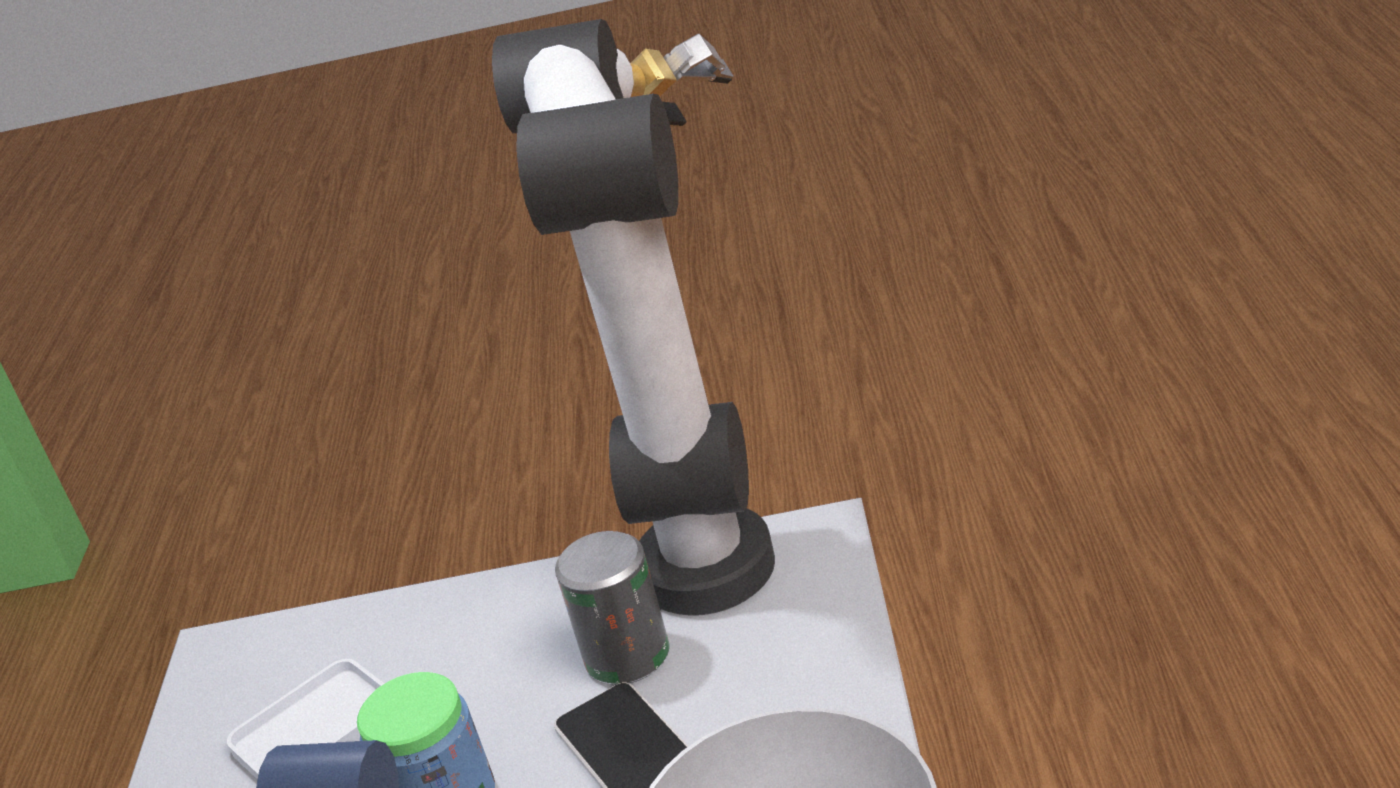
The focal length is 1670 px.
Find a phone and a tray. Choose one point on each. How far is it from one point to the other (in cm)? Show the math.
Phone: pixel (620, 738), depth ≈ 131.9 cm
Tray: pixel (307, 714), depth ≈ 143.0 cm
Difference across the image ≈ 27.4 cm
Depth difference = 143.0 - 131.9 = 11.1 cm
Distance = √(difference across the image² + depth difference²) = √(27.4² + 11.1²) = 29.6 cm
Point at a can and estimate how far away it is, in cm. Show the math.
Pixel: (612, 607)
Edge pixels: (590, 534), (636, 680)
Span in the image = √((636 - 590)² + (680 - 534)²) = 153 px
Physical span ≈ 12.6 cm
Depth = focal length · physical span / span in the image = 1670 · 12.6 / 153 = 137.5 cm
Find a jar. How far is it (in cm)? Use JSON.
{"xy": [426, 732], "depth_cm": 122.8}
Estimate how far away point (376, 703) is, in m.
1.27
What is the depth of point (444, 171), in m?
4.54
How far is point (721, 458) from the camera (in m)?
1.37
